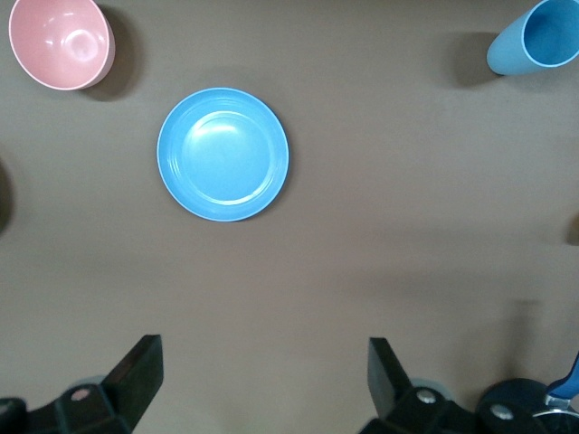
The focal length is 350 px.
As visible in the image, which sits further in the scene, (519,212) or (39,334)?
(39,334)

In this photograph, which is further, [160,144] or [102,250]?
[102,250]

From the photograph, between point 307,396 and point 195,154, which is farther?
point 307,396

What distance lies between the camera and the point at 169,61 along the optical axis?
0.522m

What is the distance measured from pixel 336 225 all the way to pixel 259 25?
1.055 ft

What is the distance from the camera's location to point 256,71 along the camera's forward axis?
52.2 cm

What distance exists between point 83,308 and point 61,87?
0.362 meters

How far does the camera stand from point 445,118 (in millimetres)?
527

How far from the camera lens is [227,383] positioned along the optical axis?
24.56 inches

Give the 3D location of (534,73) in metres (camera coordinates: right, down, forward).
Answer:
(0.358, -0.214, 0.512)

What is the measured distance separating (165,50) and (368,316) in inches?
20.87

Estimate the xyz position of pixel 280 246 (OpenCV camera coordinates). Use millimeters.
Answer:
(-19, 46, 572)

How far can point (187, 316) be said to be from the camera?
60.0cm

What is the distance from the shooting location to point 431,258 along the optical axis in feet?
1.866

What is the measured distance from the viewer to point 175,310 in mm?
599

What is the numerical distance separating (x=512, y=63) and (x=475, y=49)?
70 millimetres

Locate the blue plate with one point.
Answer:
(223, 154)

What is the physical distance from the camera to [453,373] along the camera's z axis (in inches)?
23.96
